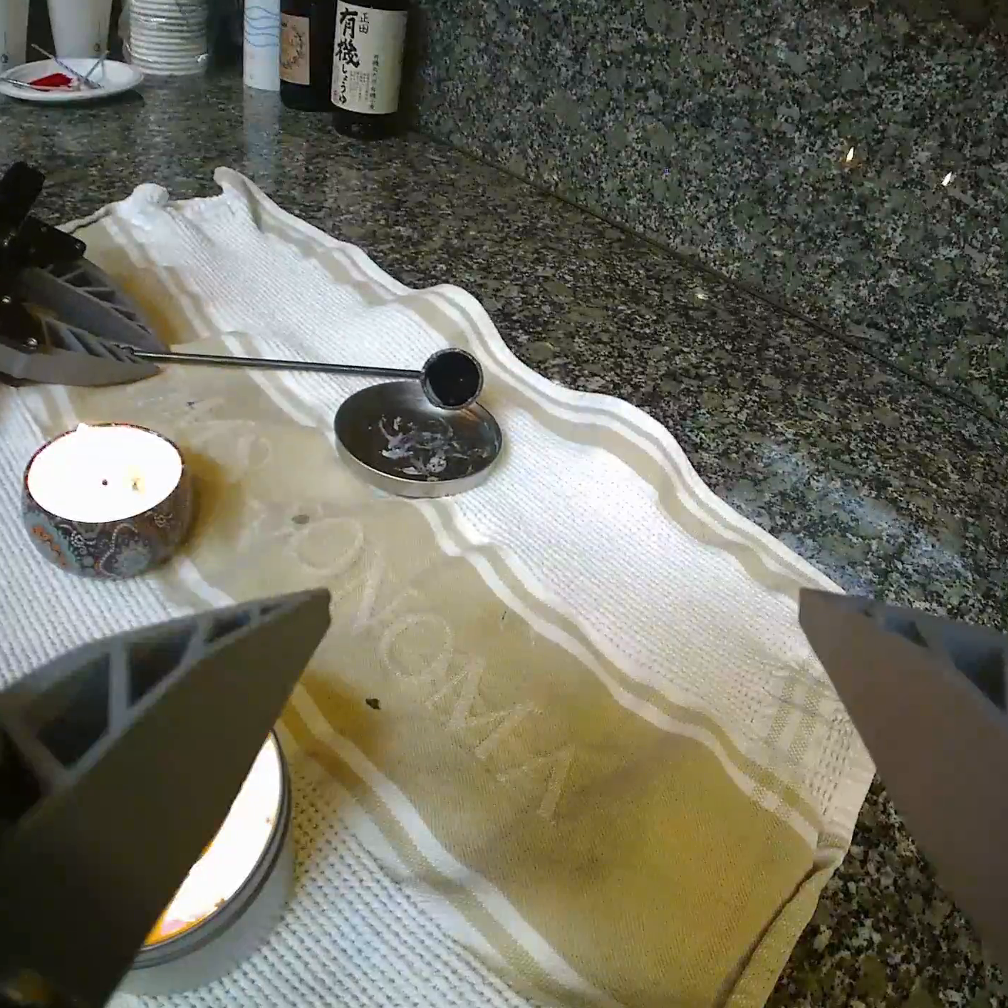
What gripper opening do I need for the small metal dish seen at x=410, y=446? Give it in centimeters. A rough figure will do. 8 cm
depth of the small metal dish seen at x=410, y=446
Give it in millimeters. 342 mm
